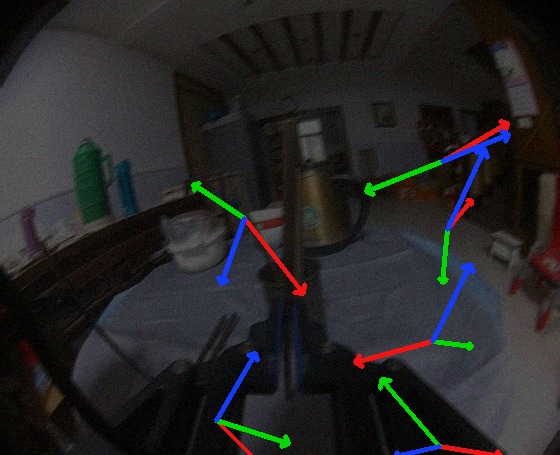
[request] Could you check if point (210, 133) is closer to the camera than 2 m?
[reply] no
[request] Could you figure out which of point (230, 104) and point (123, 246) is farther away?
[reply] Point (230, 104) is further away.
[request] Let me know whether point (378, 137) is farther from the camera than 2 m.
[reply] yes
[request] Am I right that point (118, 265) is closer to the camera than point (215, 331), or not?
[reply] no
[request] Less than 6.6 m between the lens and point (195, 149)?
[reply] yes
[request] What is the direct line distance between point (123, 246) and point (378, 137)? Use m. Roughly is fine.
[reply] Approximately 4.7 m.
